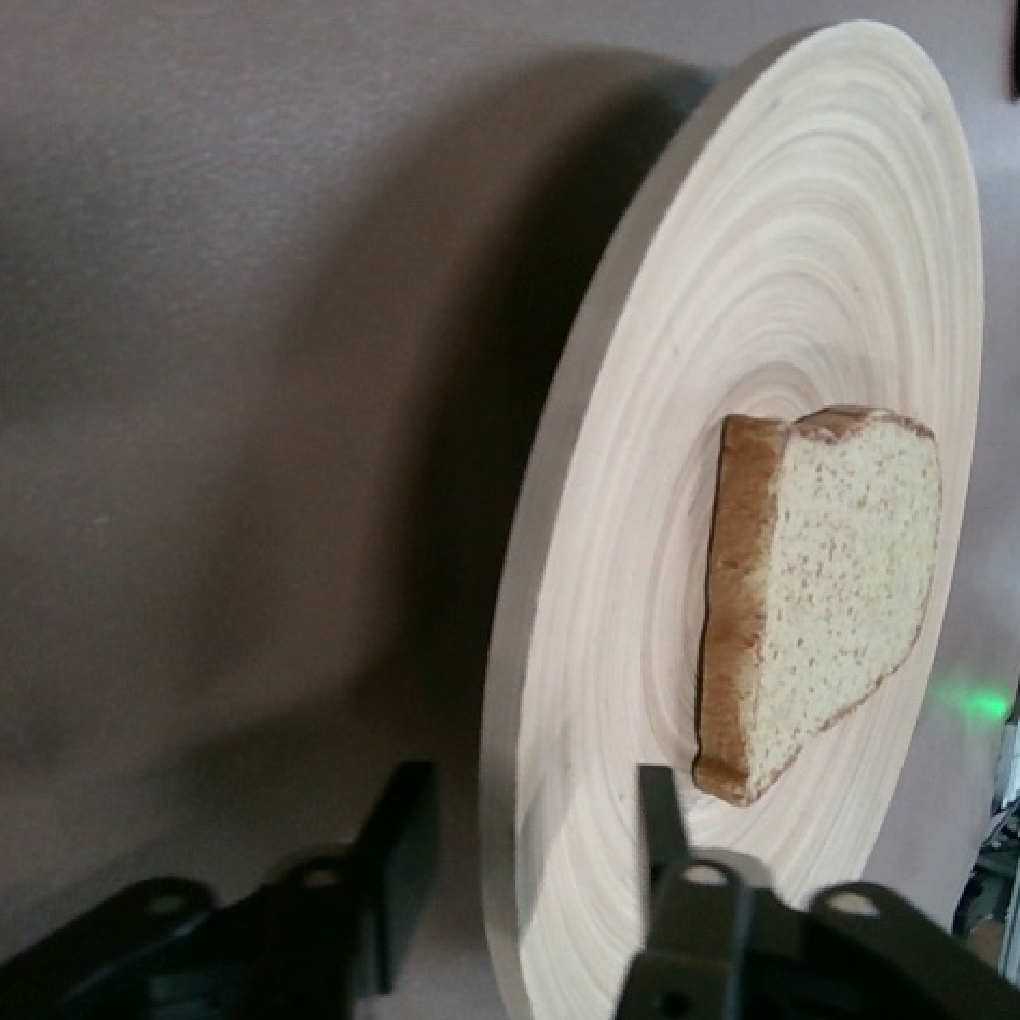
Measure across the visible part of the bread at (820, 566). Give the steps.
Real size ≈ 11.4 cm
Edge pixels: (801, 747), (838, 409)
Apparent size = √((838 − 801)² + (747 − 409)²) = 340 px
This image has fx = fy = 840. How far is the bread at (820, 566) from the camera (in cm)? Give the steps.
Distance = focal length × real size ÷ apparent size = 840 × 11.4 ÷ 340 = 28.2 cm
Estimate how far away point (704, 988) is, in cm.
8.8
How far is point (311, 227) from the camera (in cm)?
13.7
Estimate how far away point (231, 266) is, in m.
0.127
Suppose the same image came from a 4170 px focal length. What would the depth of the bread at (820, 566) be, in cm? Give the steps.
Distance = focal length × real size ÷ apparent size = 4170 × 11.4 ÷ 340 = 139.8 cm
